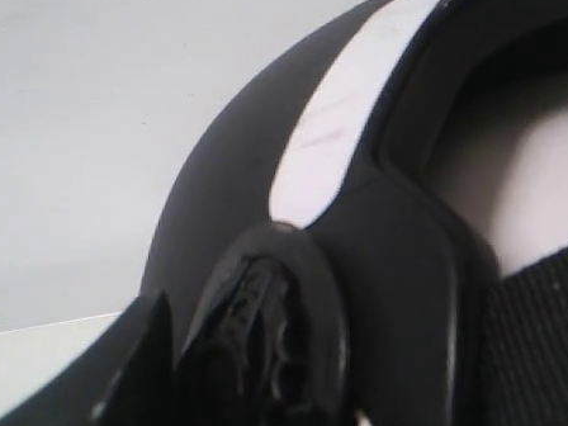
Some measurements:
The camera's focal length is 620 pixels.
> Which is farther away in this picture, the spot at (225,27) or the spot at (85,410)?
The spot at (225,27) is the farther one.
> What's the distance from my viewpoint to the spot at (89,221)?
0.801 metres or so.
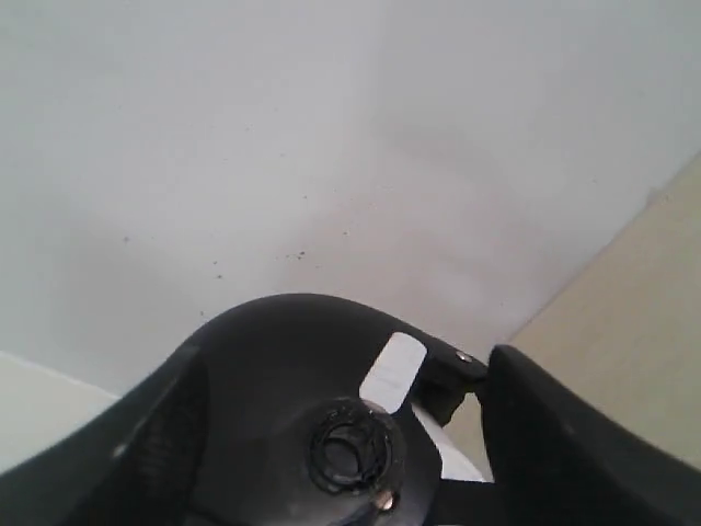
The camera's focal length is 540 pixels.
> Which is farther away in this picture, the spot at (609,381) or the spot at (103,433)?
The spot at (609,381) is the farther one.
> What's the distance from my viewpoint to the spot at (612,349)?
0.591 metres or so.
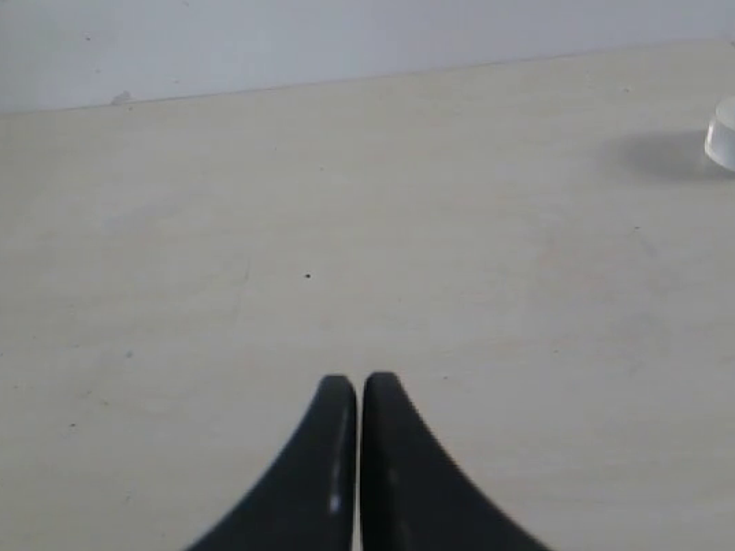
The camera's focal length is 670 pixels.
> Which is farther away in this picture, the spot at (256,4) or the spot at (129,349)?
The spot at (256,4) is the farther one.
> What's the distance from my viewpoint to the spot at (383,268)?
0.430 metres or so.
